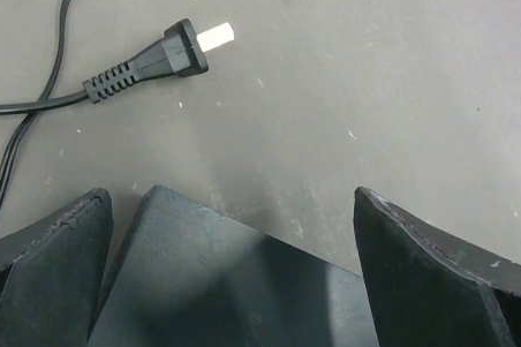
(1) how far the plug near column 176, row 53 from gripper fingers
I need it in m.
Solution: approx 0.054 meters
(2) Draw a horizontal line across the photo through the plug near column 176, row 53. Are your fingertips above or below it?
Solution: below
